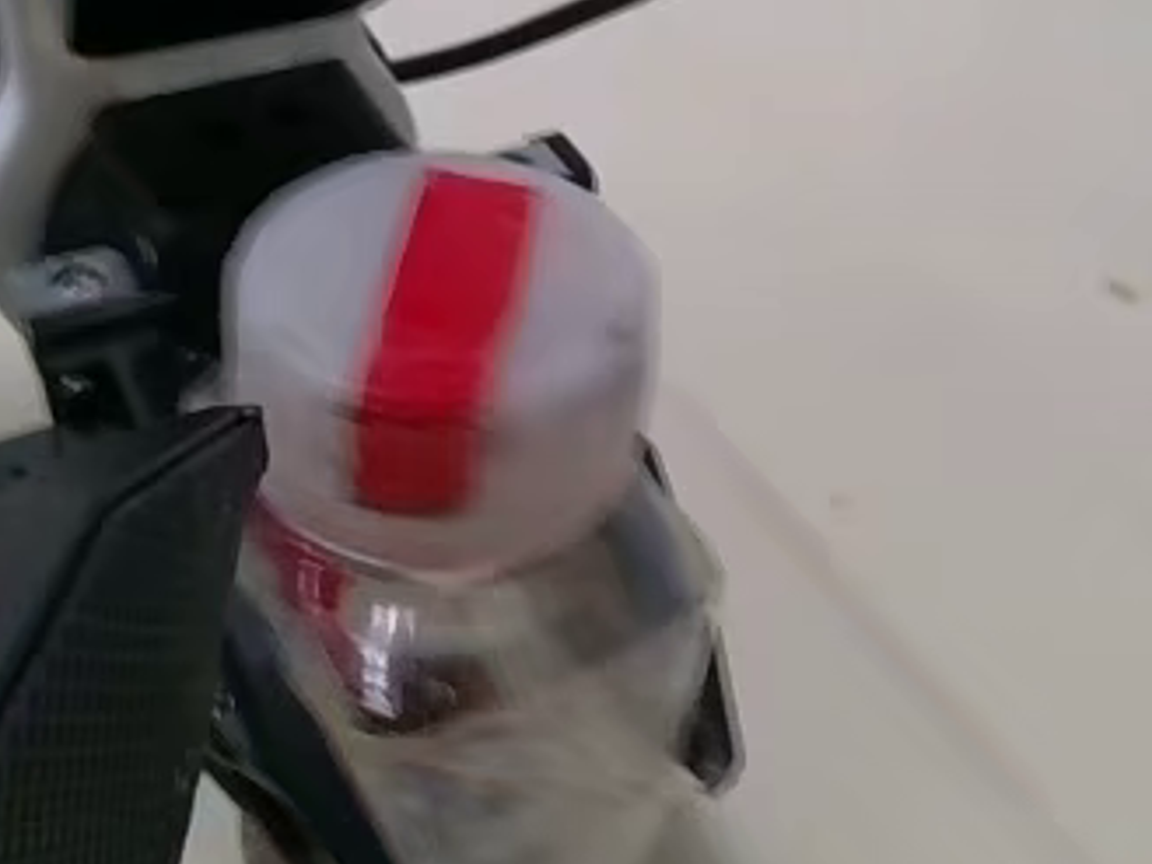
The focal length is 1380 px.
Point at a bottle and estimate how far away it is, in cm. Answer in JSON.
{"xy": [477, 582], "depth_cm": 13.0}
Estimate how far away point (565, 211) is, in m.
0.143
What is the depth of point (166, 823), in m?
0.081
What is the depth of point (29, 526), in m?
0.075
